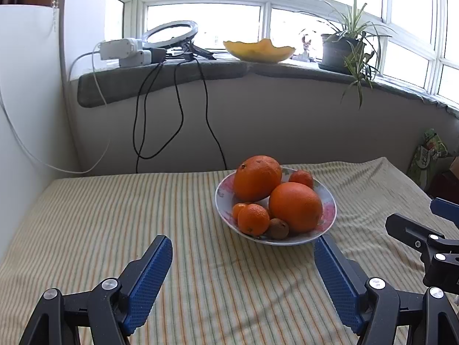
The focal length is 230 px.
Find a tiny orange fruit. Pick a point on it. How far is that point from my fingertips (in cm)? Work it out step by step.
Where the fingertips would meet: at (243, 236), depth ≈ 13.1 cm
Tiny orange fruit: at (252, 218), depth ≈ 25.0 cm
Forward = object depth − fingertip depth = 25.0 − 13.1 = 11.9 cm
Right of the fingertips ≈ 1.0 cm
Down from the fingertips ≈ 1.0 cm
Distance = √(forward² + right² + down²) = √(11.9² + 1.0² + 1.0²) = 12.0 cm
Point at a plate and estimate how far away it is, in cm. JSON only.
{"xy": [226, 199], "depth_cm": 32.3}
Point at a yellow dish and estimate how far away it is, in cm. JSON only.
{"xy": [262, 51], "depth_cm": 46.3}
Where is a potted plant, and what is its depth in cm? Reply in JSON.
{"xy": [346, 35], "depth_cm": 49.3}
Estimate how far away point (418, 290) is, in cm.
20.4
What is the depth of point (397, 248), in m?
0.264
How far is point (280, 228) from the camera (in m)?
0.260
